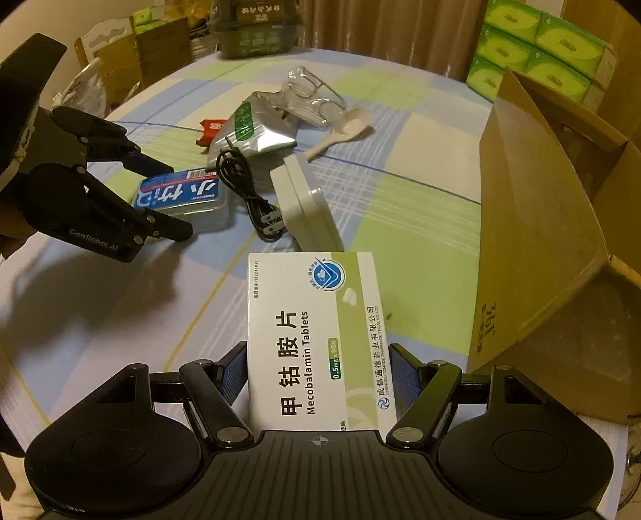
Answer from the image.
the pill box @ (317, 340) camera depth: 123 millimeters.
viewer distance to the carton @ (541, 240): 118 millimeters.
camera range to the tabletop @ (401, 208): 251 millimeters.
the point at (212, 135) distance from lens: 285 millimeters.
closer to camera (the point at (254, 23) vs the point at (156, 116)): The point at (156, 116).
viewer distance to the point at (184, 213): 210 millimeters.
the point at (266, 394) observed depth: 112 millimeters.
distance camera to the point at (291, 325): 125 millimeters.
